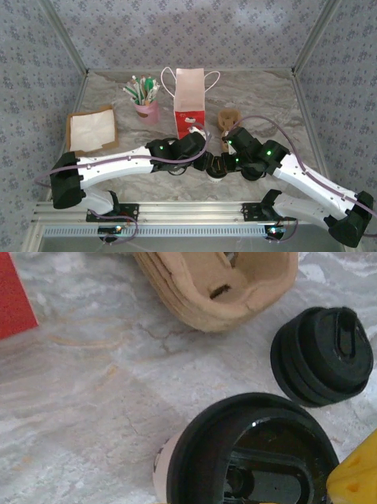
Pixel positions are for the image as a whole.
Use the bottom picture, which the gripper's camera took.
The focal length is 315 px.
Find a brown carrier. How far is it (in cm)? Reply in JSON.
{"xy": [215, 266], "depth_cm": 24.9}
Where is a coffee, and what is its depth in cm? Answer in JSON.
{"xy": [251, 483], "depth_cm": 13.1}
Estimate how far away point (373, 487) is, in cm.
10.1
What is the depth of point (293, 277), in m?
0.225
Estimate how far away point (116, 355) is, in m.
0.239
